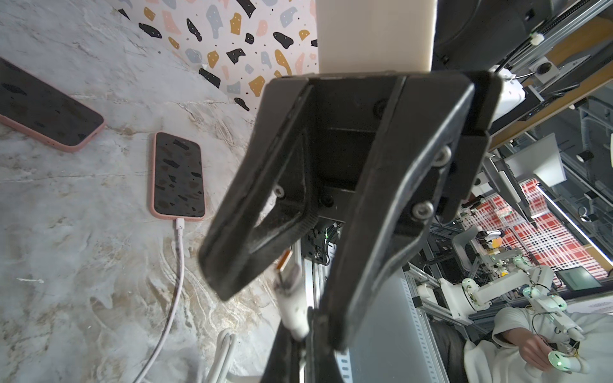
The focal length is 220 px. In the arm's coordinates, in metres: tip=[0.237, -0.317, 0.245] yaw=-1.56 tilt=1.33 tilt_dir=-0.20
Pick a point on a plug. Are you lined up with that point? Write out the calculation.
Plug: at (294, 305)
Spot straight below the gripper: (155, 380)
Offset right in the picture ≈ -0.025 m (measured parallel to the ground, though from here the point appears right of the landing spot)
Offset up in the picture ≈ -0.007 m (measured parallel to the ground, though from here the point appears above the landing spot)
Picture right, in the arm's axes = (cos(yaw), sin(yaw)) = (cos(-1.56), sin(-1.56)) = (0.011, -1.000)
Picture up, in the arm's axes = (-sin(yaw), cos(yaw)) = (1.000, 0.011)
Move = offset right * picture right + offset up * picture up = -0.025 * (0.011, -1.000) + (-0.007) * (1.000, 0.011) = (-0.007, 0.025) m
Target = tip + move = (0.237, -0.317) + (-0.007, 0.025) = (0.230, -0.292) m
Distance to move = sqrt((-0.007)^2 + 0.025^2) = 0.026 m
Lined up (within 0.02 m)? 0.026 >= 0.02, so no
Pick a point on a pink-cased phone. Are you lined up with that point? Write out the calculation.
Pink-cased phone: at (179, 176)
Spot straight below the gripper: (155, 380)
Offset right in the picture ≈ -0.073 m (measured parallel to the ground, though from here the point appears right of the landing spot)
Offset up in the picture ≈ 0.235 m
Picture right, in the arm's axes = (cos(yaw), sin(yaw)) = (cos(-1.56), sin(-1.56)) = (0.011, -1.000)
Picture up, in the arm's axes = (-sin(yaw), cos(yaw)) = (1.000, 0.011)
Move = offset right * picture right + offset up * picture up = -0.073 * (0.011, -1.000) + 0.235 * (1.000, 0.011) = (0.234, 0.076) m
Target = tip + move = (0.237, -0.317) + (0.234, 0.076) = (0.471, -0.241) m
Distance to move = sqrt(0.234^2 + 0.076^2) = 0.246 m
Lined up (within 0.02 m)? 0.246 >= 0.02, so no
